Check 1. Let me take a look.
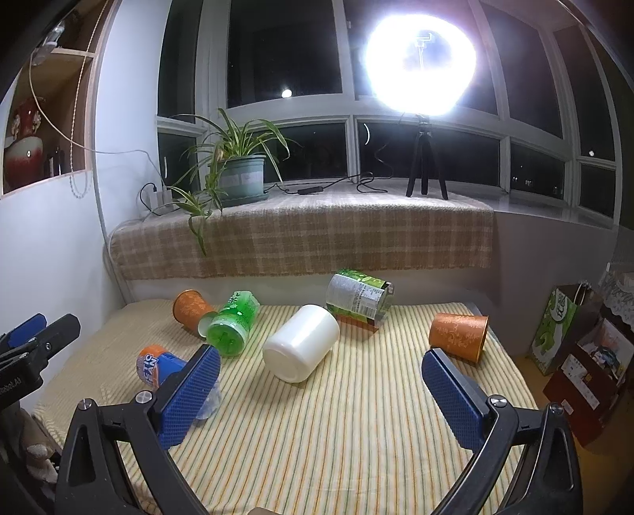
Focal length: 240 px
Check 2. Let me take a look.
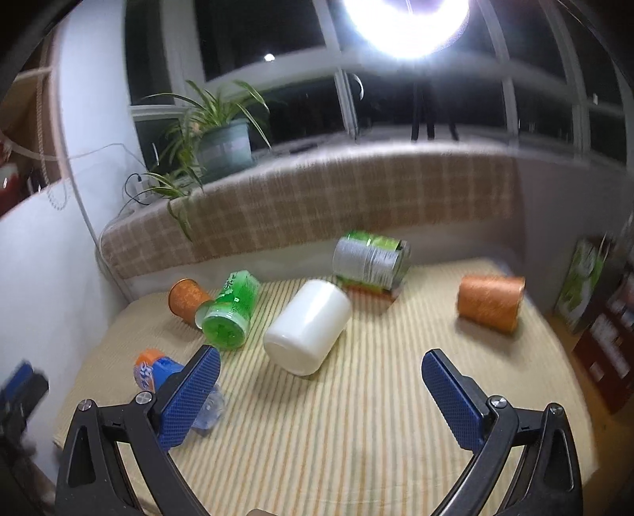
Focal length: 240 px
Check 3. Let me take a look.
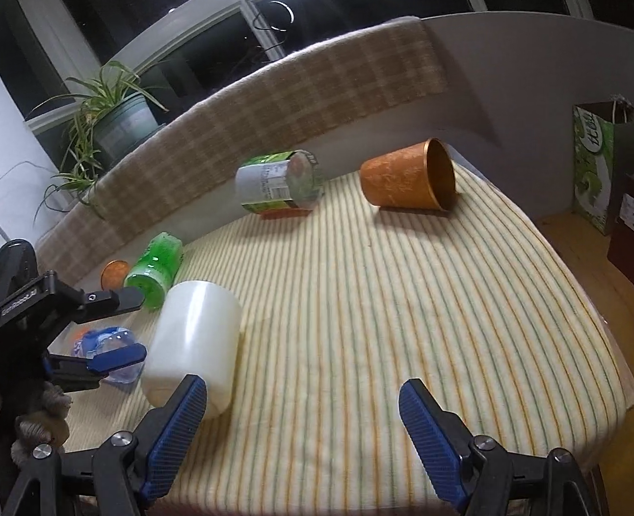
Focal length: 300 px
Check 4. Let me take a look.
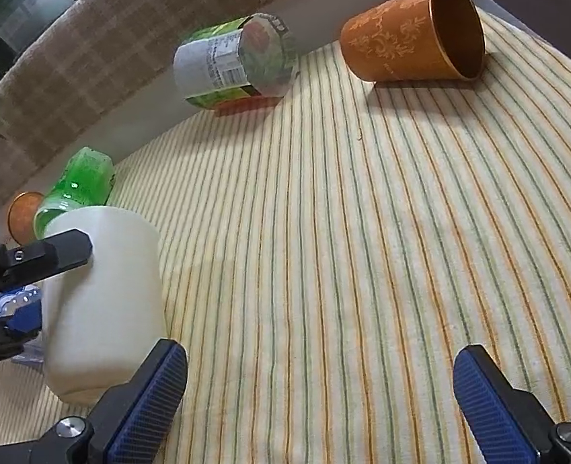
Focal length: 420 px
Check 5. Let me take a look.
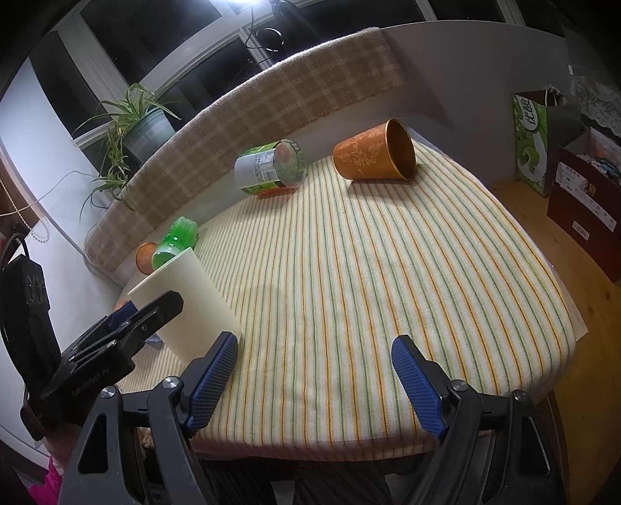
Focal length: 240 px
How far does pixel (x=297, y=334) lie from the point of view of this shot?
19.3 centimetres
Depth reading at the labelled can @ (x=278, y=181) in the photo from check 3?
35.3 centimetres
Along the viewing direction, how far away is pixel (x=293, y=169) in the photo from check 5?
34.7 centimetres
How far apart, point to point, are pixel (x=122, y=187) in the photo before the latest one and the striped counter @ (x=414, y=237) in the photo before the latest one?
34.8 centimetres
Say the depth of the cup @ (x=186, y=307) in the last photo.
16.8 centimetres
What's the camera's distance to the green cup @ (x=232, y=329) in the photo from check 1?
33.1 centimetres
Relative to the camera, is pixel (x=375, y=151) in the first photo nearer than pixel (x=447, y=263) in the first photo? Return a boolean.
false
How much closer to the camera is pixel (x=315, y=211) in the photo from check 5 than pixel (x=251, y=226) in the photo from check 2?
10.5 centimetres
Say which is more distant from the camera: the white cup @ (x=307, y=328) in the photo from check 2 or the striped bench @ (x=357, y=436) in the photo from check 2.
the white cup
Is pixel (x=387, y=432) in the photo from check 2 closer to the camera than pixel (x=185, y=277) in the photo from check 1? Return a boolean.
true
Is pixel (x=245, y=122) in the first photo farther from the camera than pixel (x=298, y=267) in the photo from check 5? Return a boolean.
true
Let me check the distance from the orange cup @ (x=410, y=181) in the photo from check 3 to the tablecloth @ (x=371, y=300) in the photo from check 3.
11.4 centimetres
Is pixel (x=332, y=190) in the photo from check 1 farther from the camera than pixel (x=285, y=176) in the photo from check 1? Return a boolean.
false
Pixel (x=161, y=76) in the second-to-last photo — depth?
43.8 centimetres
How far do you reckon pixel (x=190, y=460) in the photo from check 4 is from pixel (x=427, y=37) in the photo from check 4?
26.3 centimetres
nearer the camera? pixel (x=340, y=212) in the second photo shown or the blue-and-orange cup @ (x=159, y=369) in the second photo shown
the blue-and-orange cup @ (x=159, y=369) in the second photo shown
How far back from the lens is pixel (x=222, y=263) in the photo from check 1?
47.9 centimetres
